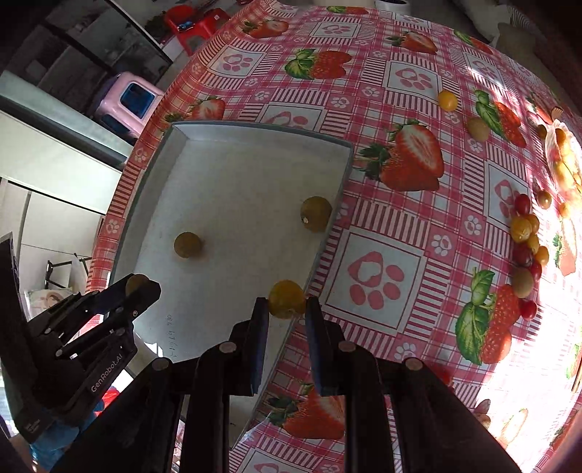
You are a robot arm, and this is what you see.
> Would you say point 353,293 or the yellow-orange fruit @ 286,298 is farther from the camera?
point 353,293
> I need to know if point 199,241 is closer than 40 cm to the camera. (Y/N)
Y
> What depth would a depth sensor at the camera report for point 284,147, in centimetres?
~19.2 cm
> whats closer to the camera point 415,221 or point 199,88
point 415,221
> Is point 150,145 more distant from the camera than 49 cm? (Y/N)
N
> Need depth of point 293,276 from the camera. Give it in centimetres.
~17.8 cm
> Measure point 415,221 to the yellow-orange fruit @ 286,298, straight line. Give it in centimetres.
~12.5 cm
